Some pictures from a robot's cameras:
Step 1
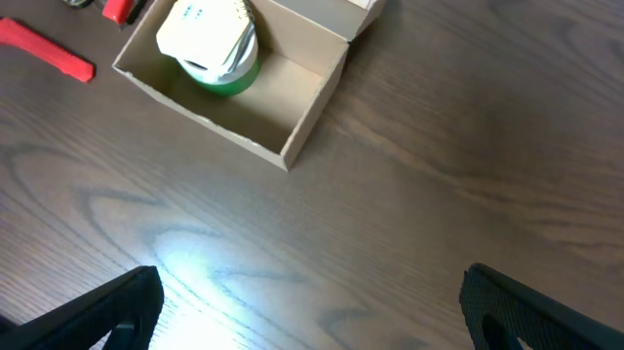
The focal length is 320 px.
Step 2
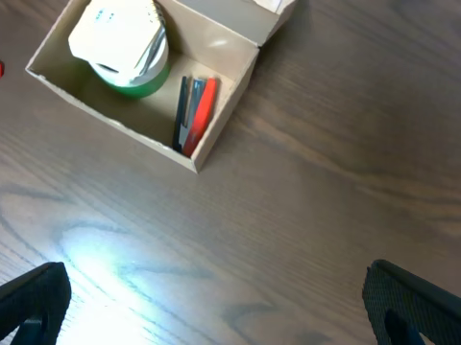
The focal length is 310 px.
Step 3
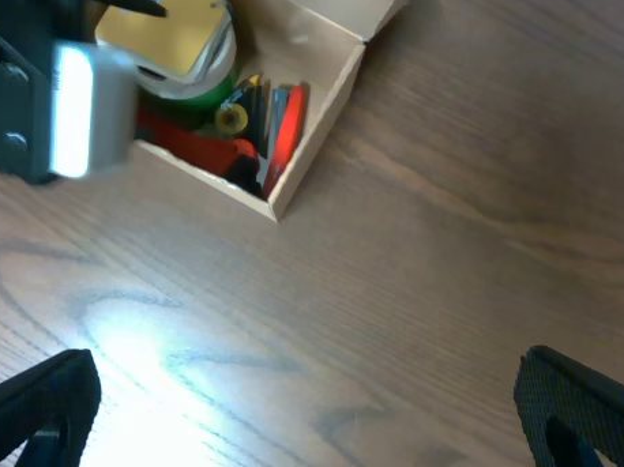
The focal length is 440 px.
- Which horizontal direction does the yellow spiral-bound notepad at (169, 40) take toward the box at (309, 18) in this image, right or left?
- right
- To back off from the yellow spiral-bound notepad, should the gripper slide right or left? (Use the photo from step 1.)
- right
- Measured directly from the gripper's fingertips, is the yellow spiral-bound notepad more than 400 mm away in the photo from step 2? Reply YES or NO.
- NO
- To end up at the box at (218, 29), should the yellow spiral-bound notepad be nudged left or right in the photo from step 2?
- right
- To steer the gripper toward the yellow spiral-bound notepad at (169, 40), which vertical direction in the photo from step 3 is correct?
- up
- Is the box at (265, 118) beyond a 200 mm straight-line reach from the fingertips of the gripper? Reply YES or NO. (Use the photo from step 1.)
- YES
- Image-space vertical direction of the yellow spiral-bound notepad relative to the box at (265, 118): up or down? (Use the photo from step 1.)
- up
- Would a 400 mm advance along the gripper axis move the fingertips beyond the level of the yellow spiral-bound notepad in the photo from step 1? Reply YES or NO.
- YES
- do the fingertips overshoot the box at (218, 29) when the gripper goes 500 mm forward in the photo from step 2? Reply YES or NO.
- YES
